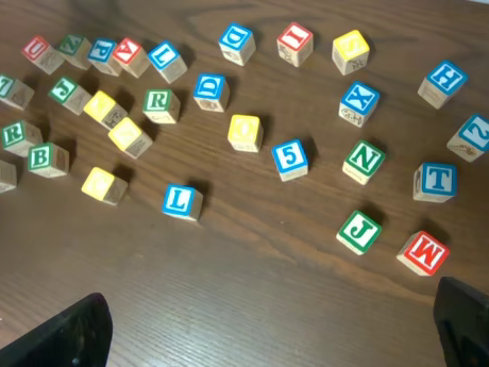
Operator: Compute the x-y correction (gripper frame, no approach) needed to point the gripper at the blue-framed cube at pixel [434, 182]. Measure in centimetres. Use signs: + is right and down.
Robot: 16.0, 5.7
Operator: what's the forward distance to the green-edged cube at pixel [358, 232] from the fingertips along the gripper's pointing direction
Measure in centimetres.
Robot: 20.6
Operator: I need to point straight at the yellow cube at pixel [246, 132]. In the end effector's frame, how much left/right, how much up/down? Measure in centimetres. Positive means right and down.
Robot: -1.9, 2.5
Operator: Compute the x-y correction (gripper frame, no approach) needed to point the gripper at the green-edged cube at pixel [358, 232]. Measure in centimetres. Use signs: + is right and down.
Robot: 8.9, 9.9
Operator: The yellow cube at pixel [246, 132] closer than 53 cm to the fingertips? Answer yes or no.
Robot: Yes
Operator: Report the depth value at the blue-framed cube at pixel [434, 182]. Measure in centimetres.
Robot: 32.3
